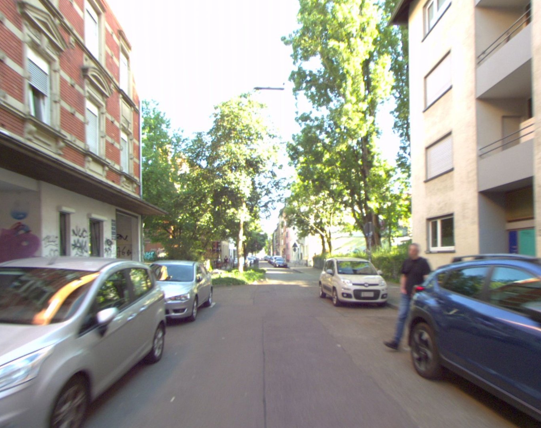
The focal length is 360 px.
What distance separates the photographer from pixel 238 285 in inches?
781

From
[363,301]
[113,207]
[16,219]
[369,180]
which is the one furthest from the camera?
[369,180]

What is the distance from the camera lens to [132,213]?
594 inches

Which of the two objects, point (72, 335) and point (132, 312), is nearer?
point (72, 335)

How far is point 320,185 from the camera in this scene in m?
27.8

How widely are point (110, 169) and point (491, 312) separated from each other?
13.3m

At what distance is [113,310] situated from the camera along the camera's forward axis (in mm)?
4214

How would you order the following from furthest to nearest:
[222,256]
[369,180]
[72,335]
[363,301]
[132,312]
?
[222,256], [369,180], [363,301], [132,312], [72,335]

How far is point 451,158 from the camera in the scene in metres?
12.6

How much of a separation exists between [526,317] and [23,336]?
188 inches

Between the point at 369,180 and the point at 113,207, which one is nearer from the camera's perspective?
the point at 113,207

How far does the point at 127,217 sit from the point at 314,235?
32.1 meters

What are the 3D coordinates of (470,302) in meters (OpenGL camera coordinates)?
(2.45, -1.09, -4.32)

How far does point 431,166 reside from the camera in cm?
1408

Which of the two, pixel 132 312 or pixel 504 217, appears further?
pixel 504 217

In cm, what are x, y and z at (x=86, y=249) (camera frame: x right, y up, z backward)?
(-579, -116, -1145)

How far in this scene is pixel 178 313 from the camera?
8079 millimetres

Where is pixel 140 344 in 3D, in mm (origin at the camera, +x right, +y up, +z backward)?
(-1700, -1705, -4579)

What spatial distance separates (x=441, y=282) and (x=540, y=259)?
554 centimetres

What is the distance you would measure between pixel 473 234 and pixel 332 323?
5.67 meters

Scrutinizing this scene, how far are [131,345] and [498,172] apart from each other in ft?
33.4

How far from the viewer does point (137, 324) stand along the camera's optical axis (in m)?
4.52

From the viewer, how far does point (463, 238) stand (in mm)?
11511
